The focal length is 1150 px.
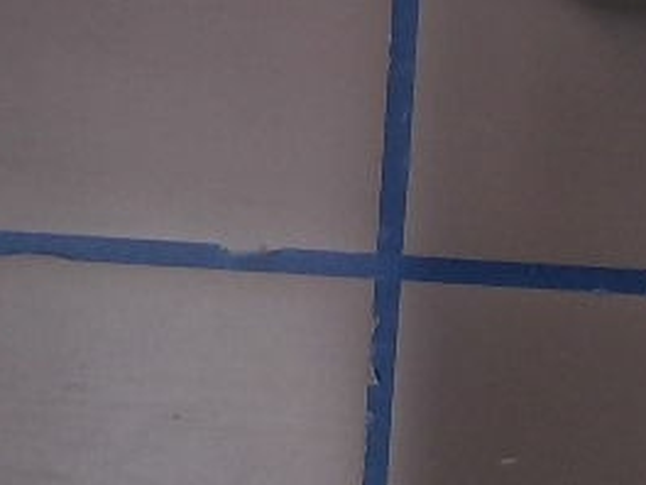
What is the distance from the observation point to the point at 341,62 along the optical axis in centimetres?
41.8

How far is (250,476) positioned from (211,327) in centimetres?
6.0

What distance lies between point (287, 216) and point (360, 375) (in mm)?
66

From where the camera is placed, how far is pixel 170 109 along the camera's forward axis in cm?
42.6

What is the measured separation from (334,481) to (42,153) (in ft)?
0.542

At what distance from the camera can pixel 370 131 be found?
420 mm

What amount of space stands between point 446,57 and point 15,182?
0.166m

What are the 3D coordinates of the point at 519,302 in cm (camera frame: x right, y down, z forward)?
(7.4, 2.2, 42.3)

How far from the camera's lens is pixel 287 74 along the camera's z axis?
1.380 ft

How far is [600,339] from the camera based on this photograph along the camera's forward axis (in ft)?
1.387

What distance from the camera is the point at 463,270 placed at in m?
0.424

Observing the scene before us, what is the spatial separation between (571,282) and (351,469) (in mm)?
110

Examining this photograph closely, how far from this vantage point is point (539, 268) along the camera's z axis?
1.382 ft

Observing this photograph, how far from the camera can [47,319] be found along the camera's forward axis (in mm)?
440

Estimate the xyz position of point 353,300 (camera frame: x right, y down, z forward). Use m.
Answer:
(0.012, 0.022, 0.429)

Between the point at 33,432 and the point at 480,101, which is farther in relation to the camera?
the point at 33,432

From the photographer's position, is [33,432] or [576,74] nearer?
[576,74]

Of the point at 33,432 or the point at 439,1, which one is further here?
the point at 33,432

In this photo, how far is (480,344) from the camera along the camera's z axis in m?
0.427

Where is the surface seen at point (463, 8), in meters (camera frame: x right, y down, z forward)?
(0.051, -0.084, 0.412)

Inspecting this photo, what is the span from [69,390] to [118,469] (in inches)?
1.41
